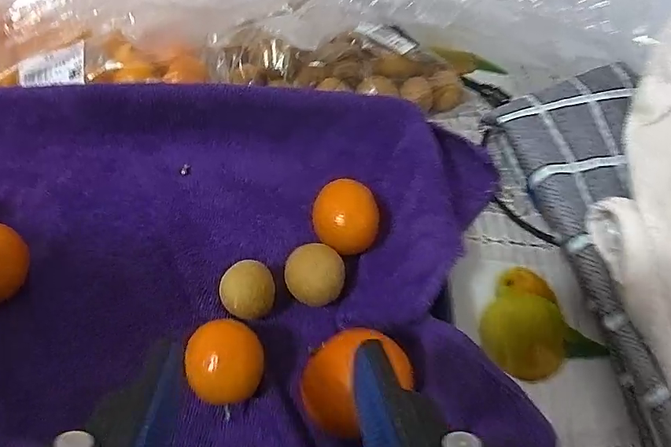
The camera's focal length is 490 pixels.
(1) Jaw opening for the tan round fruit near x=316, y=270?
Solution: Approx. 2.5cm.
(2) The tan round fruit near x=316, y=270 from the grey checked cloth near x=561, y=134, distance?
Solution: Approx. 16.5cm.
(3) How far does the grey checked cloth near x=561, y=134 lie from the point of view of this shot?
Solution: Approx. 23.4cm.
